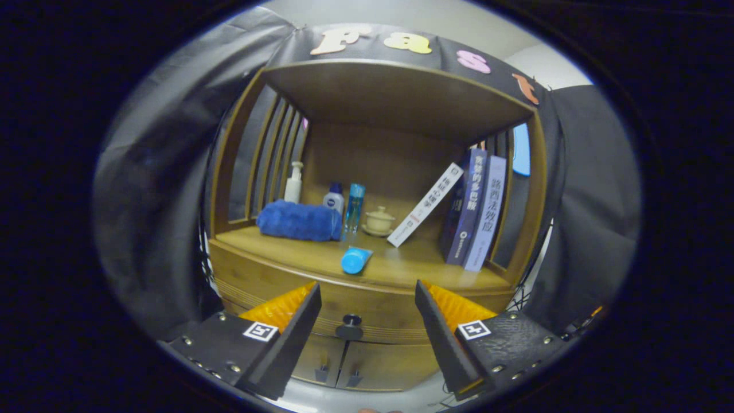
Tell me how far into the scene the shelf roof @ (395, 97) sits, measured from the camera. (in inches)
13.5
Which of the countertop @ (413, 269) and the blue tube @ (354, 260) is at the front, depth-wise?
blue tube
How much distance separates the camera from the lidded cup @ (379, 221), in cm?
48.1
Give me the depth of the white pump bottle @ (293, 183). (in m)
0.500
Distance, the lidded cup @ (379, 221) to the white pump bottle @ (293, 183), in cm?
27.1
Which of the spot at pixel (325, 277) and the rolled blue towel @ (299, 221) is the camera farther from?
rolled blue towel @ (299, 221)
